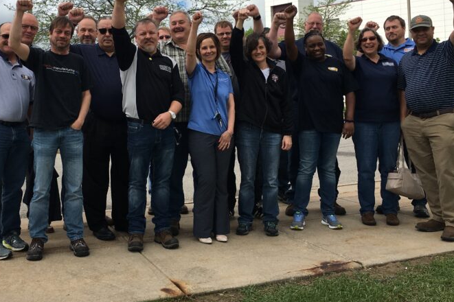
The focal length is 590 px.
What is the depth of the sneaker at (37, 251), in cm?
449.1
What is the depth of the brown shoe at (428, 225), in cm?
477.1
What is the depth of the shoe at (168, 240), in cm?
463.0
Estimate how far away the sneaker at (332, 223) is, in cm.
496.0
